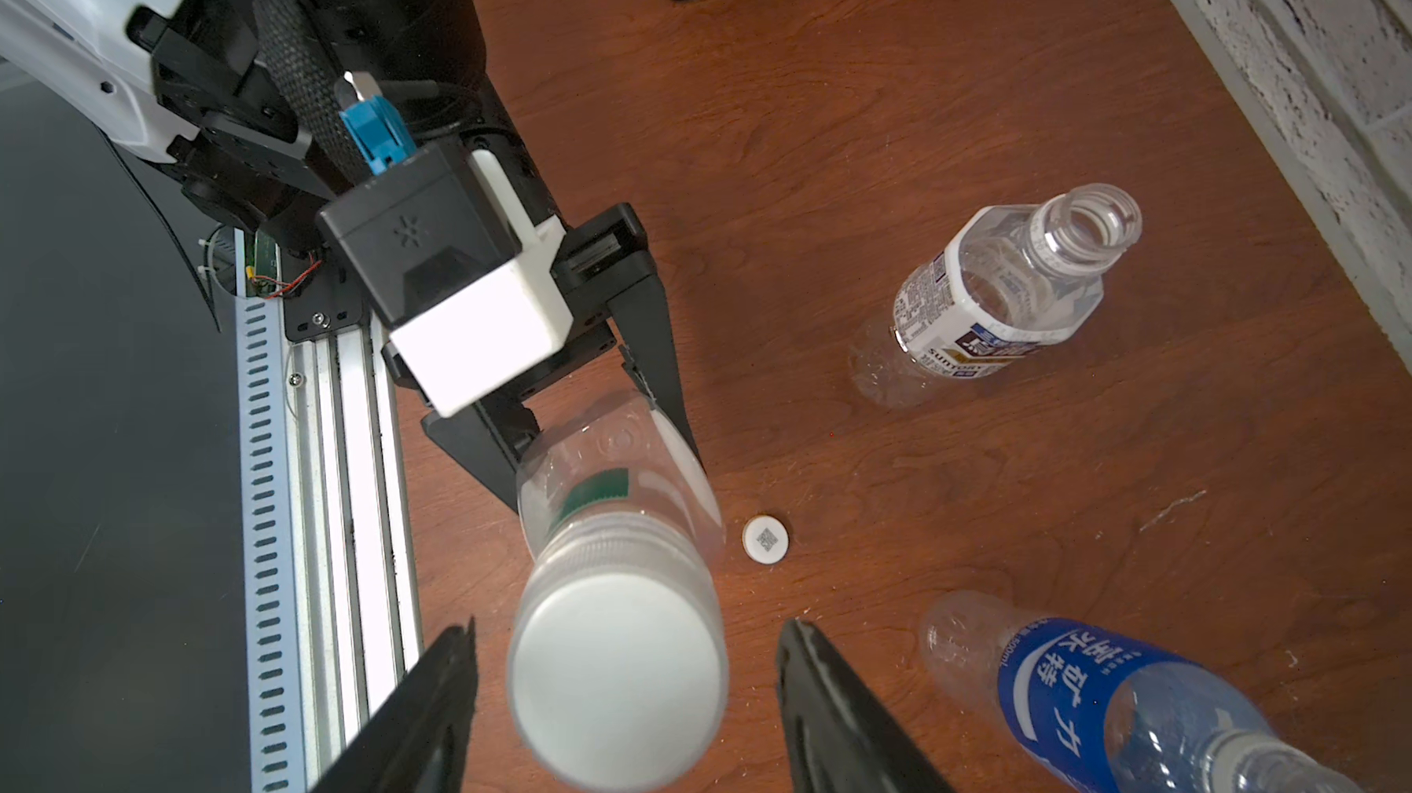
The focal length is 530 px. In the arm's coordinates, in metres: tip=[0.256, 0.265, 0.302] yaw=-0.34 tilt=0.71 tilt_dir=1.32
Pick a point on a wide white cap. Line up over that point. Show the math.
Wide white cap: pixel (618, 642)
Where the gripper would land: (634, 658)
Offset right in the picture ≈ -0.002 m
Offset up in the picture ≈ 0.005 m
Picture right, in the arm's axes = (cos(yaw), sin(yaw)) = (cos(-0.34), sin(-0.34)) = (0.943, -0.333)
Picture up, in the arm's axes = (-sin(yaw), cos(yaw)) = (0.333, 0.943)
Move = offset right × picture right + offset up × picture up = -0.002 × (0.943, -0.333) + 0.005 × (0.333, 0.943) = (0.000, 0.005) m
Target = tip + move = (0.256, 0.265) + (0.000, 0.005) = (0.256, 0.270) m
Length of the move = √(0.000² + 0.005²) = 0.005 m
Lined up before moving (within 0.02 m)? 0.005 < 0.02, so yes
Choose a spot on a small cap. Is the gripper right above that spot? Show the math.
Small cap: pixel (764, 537)
Where the gripper would land: (634, 658)
Offset right in the picture ≈ 0.070 m
Offset up in the picture ≈ 0.003 m
Picture right, in the arm's axes = (cos(yaw), sin(yaw)) = (cos(-0.34), sin(-0.34)) = (0.943, -0.333)
Picture up, in the arm's axes = (-sin(yaw), cos(yaw)) = (0.333, 0.943)
Move = offset right × picture right + offset up × picture up = 0.070 × (0.943, -0.333) + 0.003 × (0.333, 0.943) = (0.067, -0.020) m
Target = tip + move = (0.256, 0.265) + (0.067, -0.020) = (0.323, 0.245) m
Length of the move = √(0.067² + (-0.020)²) = 0.070 m
Lined up (within 0.02 m)? 0.070 ≥ 0.02, so no
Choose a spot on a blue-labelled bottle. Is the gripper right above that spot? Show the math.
Blue-labelled bottle: pixel (1142, 730)
Where the gripper would land: (634, 658)
Offset right in the picture ≈ 0.174 m
Offset up in the picture ≈ -0.047 m
Picture right, in the arm's axes = (cos(yaw), sin(yaw)) = (cos(-0.34), sin(-0.34)) = (0.943, -0.333)
Picture up, in the arm's axes = (-sin(yaw), cos(yaw)) = (0.333, 0.943)
Move = offset right × picture right + offset up × picture up = 0.174 × (0.943, -0.333) + (-0.047) × (0.333, 0.943) = (0.148, -0.102) m
Target = tip + move = (0.256, 0.265) + (0.148, -0.102) = (0.404, 0.163) m
Length of the move = √(0.148² + (-0.102)²) = 0.180 m
Lined up (within 0.02 m)? 0.180 ≥ 0.02, so no
